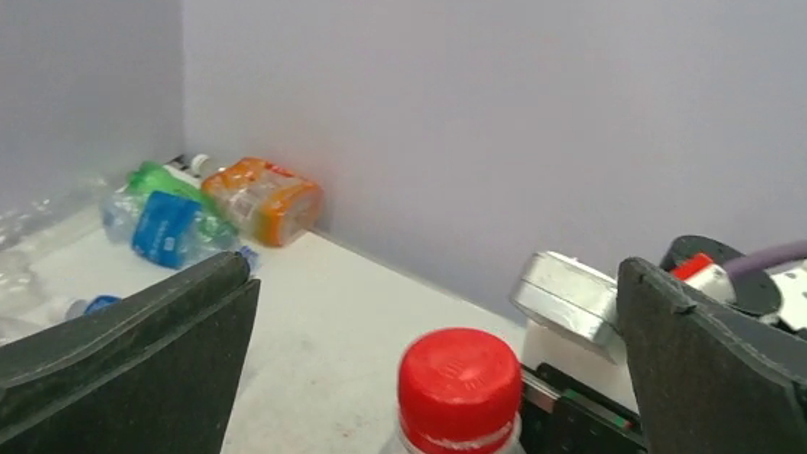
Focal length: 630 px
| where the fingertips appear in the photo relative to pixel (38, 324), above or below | above |
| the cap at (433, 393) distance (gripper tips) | 1.2 inches |
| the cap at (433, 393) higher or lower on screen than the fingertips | lower |
